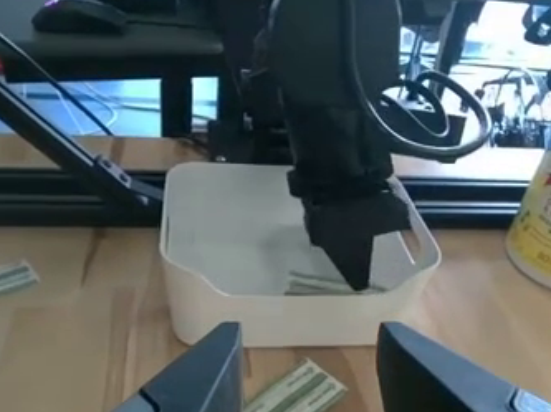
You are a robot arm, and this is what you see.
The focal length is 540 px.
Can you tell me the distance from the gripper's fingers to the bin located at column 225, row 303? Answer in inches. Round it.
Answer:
About 10 inches.
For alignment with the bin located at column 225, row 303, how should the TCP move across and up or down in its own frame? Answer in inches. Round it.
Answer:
2 inches left and 4 inches down.
